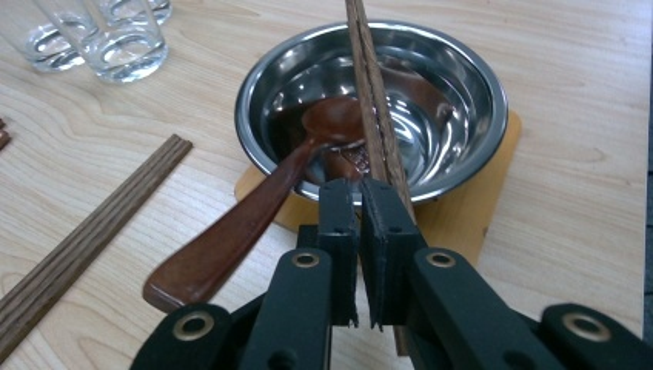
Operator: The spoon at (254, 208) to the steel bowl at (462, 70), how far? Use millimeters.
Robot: 142
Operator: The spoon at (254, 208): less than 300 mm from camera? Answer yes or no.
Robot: yes
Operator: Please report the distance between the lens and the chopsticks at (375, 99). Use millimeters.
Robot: 159
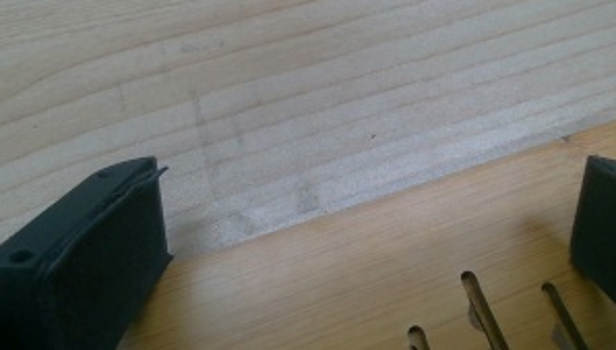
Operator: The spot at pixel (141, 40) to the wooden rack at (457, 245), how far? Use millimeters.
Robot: 103
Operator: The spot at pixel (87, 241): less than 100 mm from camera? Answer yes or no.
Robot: yes
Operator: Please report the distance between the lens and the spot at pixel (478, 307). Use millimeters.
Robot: 94
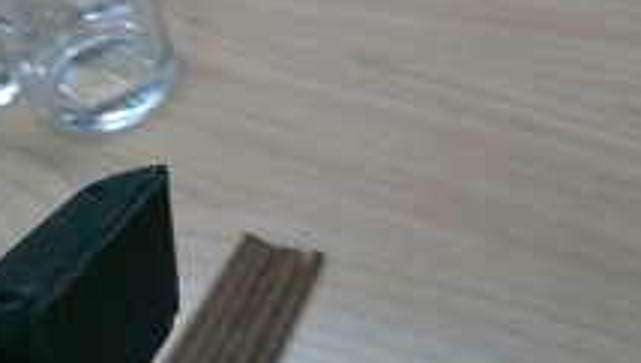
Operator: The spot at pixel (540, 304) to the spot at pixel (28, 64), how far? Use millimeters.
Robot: 204
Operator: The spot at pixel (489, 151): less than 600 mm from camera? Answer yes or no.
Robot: yes
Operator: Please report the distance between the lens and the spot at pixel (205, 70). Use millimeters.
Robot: 299
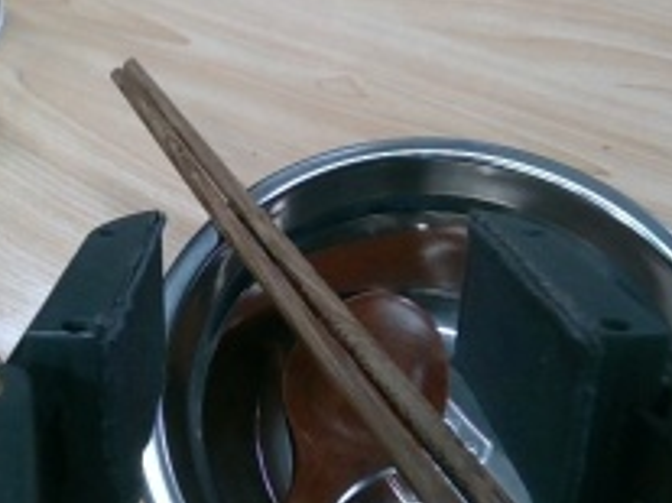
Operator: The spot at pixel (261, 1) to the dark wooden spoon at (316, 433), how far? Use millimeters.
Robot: 219
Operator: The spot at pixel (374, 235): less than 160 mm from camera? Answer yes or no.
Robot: no
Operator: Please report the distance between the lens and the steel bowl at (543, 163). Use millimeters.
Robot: 189
